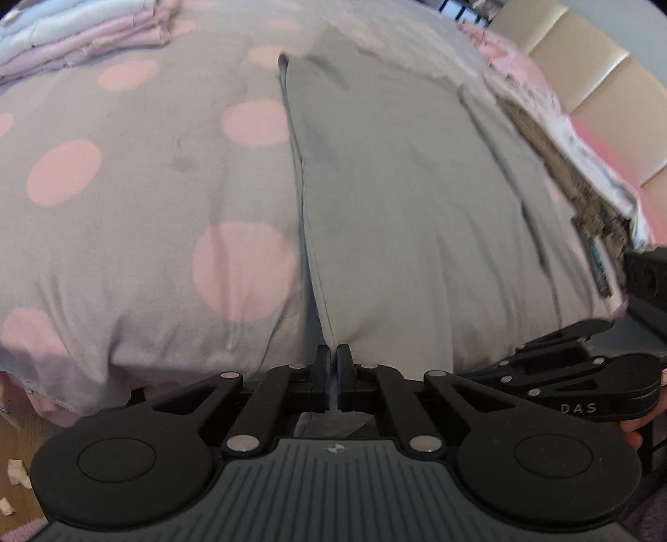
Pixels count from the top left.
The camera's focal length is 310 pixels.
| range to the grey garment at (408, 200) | 27.1 centimetres |
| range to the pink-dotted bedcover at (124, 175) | 18.5 centimetres |
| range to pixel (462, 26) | 108.5 centimetres |
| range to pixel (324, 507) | 4.1 centimetres |
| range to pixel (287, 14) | 41.2 centimetres |
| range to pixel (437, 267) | 24.9 centimetres |
